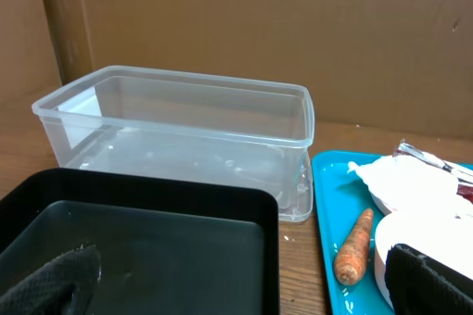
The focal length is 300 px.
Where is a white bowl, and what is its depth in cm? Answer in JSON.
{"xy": [456, 242], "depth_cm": 28.5}
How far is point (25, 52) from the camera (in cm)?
60.3
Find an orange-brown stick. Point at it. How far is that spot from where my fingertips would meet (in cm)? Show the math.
Where the fingertips would meet: pixel (241, 255), depth ≈ 9.5 cm
Orange-brown stick: pixel (351, 262), depth ≈ 26.9 cm
Ahead = object depth − fingertip depth = 26.9 − 9.5 = 17.4 cm
Right of the fingertips ≈ 9.6 cm
Down from the fingertips ≈ 6.8 cm
Straight-line distance = √(ahead² + right² + down²) = √(17.4² + 9.6² + 6.8²) = 21.0 cm
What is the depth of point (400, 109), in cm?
57.2
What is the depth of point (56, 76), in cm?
68.3
